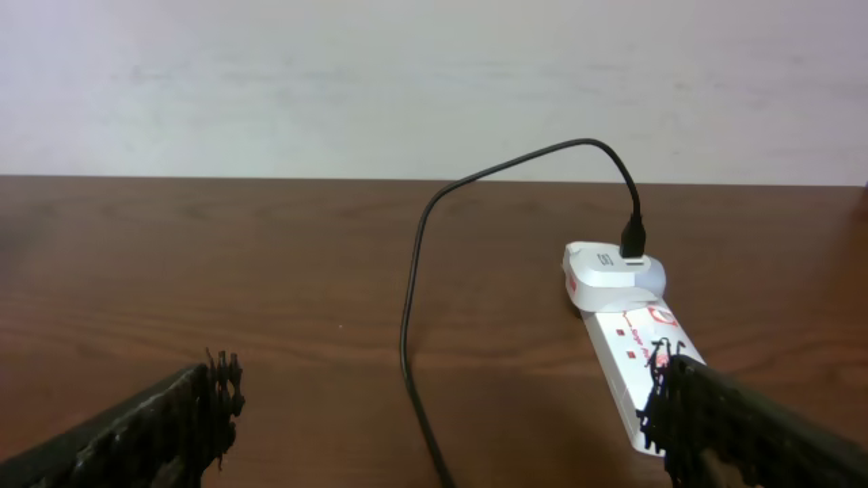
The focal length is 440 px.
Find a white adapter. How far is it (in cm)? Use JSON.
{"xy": [616, 285], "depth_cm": 32.5}
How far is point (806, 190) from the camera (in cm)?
55.1
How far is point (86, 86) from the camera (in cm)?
58.2
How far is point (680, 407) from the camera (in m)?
0.08
